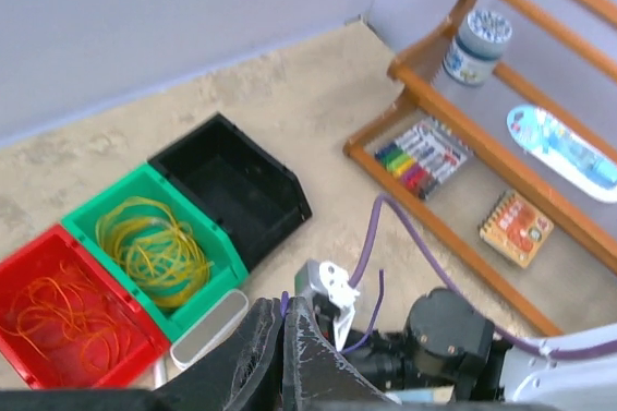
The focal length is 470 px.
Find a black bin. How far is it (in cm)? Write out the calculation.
Position in the image: (242, 188)
Edges: (188, 133), (286, 238)
Size in pixels = √((286 - 188)² + (238 - 133)²) = 144 px
True size ≈ 18.4 cm
Depth = focal length × true size / size in pixels = 470 × 18.4 / 144 = 60.1 cm
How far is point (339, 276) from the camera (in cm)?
41.3
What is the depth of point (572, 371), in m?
0.33
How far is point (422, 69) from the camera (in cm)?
62.1
